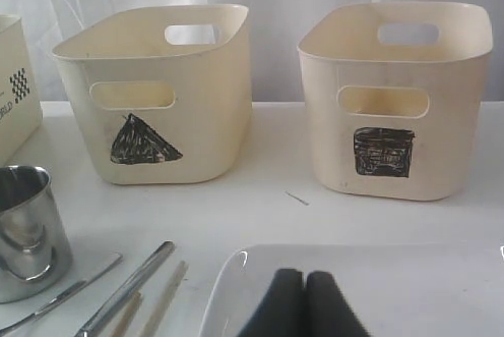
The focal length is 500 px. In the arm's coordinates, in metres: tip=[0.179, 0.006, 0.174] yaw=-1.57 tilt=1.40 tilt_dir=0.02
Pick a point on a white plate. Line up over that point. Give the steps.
White plate: at (465, 317)
Spot straight below the gripper: below the picture
Gap right in the picture ≈ 0.105 m
Gap up in the picture ≈ 0.178 m
Picture right, in the arm's axes = (cos(yaw), sin(yaw)) = (cos(-1.57), sin(-1.57)) = (0.001, -1.000)
Picture up, in the arm's axes = (-sin(yaw), cos(yaw)) = (1.000, 0.001)
Move = gap right · picture right + gap up · picture up = 0.105 · (0.001, -1.000) + 0.178 · (1.000, 0.001) = (0.178, -0.105) m
Target = tip + move = (0.179, 0.006) + (0.178, -0.105) = (0.357, -0.099) m
Length of the move = √(0.178² + (-0.105)²) = 0.207 m
Lined up before moving (within 0.02 m)? 0.207 ≥ 0.02, so no
